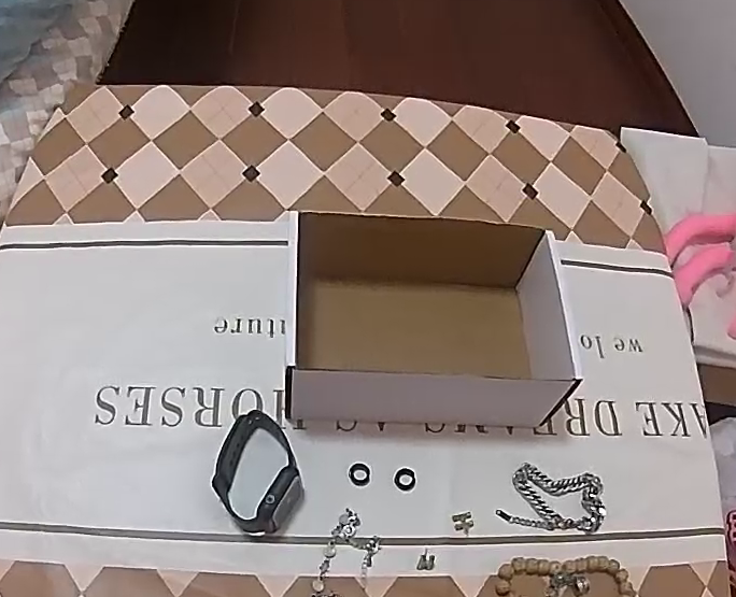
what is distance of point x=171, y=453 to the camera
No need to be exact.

40 cm

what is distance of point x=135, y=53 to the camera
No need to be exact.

132 cm

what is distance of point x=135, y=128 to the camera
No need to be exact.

56 cm

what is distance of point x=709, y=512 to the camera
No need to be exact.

42 cm

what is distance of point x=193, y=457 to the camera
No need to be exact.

40 cm

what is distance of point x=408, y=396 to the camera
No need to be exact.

40 cm

